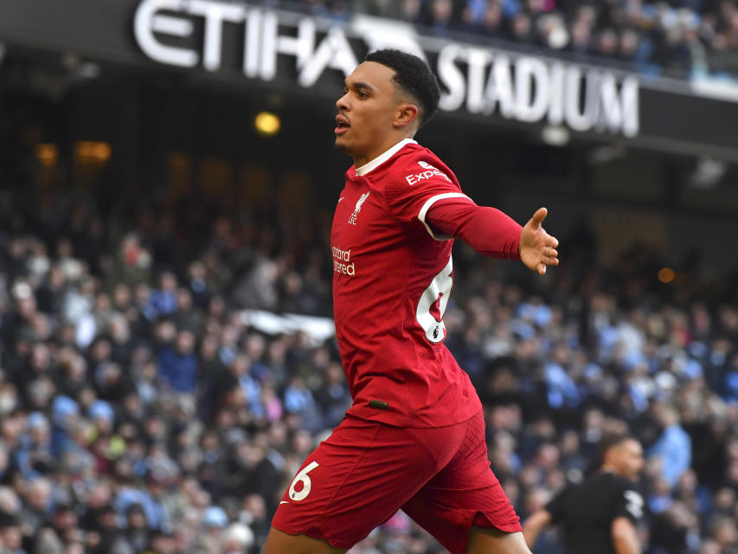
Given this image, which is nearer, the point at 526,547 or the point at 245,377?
the point at 526,547

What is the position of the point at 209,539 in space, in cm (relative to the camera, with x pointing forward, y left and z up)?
(2284, 132, -218)

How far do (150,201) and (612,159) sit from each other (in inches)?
553

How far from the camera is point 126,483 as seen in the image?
23587mm

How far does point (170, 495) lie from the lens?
2401cm

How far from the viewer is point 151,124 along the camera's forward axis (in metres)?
42.3

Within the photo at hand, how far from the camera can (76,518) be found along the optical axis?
22.2 metres

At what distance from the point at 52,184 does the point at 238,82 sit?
4.34 metres

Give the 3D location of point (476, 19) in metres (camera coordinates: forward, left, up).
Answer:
(37.44, -1.46, 3.51)

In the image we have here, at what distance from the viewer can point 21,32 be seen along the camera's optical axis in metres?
31.7

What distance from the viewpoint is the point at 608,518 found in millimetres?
15419

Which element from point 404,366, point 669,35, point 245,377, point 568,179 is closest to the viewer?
point 404,366

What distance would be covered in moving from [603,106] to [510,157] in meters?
9.13

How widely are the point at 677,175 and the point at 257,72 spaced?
1767 cm

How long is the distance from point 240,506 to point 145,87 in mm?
16502

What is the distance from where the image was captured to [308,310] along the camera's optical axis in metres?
34.7

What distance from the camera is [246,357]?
29.2 metres

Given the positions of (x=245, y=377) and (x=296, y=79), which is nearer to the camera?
(x=245, y=377)

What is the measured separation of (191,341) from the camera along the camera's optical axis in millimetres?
28510

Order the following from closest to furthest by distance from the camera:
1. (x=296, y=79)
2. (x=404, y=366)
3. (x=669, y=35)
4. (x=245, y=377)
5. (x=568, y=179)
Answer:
(x=404, y=366)
(x=245, y=377)
(x=296, y=79)
(x=669, y=35)
(x=568, y=179)

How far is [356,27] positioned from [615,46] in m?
5.99

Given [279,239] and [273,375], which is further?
[279,239]

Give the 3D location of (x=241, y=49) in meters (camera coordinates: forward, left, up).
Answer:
(34.03, 1.58, 2.81)
